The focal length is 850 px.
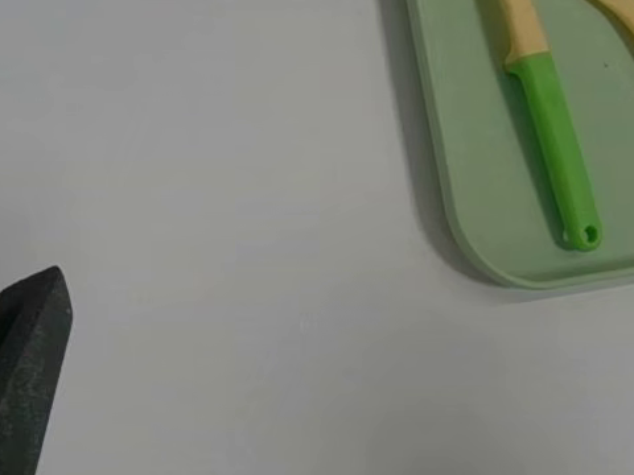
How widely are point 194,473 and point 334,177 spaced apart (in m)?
0.12

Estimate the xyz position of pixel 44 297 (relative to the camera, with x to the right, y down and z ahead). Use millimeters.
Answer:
(-36, 8, 113)

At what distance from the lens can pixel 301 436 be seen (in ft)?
0.95

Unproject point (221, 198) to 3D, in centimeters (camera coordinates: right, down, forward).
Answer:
(-3.3, -1.3, 29.7)

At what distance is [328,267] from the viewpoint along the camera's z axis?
304 mm

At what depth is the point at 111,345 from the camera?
0.907ft

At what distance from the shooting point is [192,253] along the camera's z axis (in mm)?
291

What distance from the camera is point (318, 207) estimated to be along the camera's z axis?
1.009 feet

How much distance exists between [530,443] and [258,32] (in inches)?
7.15

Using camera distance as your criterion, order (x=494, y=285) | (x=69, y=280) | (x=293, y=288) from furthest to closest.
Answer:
(x=494, y=285), (x=293, y=288), (x=69, y=280)

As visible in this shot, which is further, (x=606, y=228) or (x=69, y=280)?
(x=606, y=228)

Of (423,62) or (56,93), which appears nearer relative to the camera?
(56,93)

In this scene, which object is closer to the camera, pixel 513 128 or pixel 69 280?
pixel 69 280

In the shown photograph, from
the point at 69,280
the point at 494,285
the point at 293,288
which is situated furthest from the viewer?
the point at 494,285

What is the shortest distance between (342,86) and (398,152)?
1.24 inches

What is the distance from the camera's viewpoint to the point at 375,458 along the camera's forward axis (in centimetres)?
29.6

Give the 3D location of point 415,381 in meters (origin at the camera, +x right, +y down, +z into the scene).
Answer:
(0.036, 0.053, 0.306)

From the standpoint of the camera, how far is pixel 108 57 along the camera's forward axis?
0.29m

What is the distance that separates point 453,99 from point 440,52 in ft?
0.06

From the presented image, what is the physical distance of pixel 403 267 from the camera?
31.3 cm

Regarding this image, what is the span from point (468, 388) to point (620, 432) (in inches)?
2.67

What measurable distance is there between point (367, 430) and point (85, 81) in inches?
6.07

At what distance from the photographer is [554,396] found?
1.056ft
